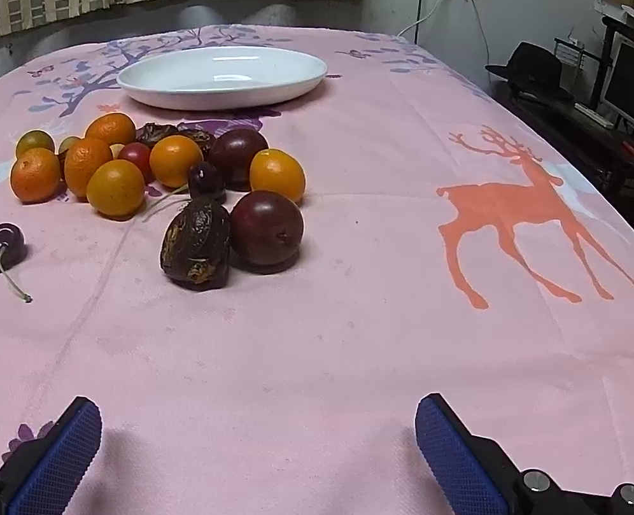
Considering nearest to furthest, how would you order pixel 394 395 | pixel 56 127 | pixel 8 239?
pixel 394 395 → pixel 8 239 → pixel 56 127

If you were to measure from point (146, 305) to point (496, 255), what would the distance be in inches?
8.00

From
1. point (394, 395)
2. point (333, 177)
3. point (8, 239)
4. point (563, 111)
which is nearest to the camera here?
point (394, 395)

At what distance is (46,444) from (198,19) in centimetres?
136.1

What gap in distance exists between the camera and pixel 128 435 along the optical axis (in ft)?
0.38

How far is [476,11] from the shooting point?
3.743ft

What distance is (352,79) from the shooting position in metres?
0.50

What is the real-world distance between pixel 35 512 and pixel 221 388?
0.295 feet

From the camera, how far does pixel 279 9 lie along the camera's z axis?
1.11 meters

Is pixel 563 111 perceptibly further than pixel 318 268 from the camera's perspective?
Yes

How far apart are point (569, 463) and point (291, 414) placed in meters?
0.12

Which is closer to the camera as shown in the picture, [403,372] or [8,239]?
[403,372]

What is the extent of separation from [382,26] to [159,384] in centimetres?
137.9

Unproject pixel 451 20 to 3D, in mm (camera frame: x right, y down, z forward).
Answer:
(510, -850, 1164)

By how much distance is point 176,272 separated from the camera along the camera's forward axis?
7.03 inches

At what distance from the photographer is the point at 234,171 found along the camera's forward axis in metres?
0.25

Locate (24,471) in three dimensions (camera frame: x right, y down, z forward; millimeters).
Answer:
(-62, 46, 57)

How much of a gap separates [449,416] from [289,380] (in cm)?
7.0

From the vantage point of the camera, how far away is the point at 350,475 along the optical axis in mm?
118

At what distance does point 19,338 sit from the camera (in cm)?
14.2

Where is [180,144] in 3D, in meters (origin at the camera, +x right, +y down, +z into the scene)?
(-0.091, -0.079, 0.249)

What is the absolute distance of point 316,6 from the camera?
1.12 meters
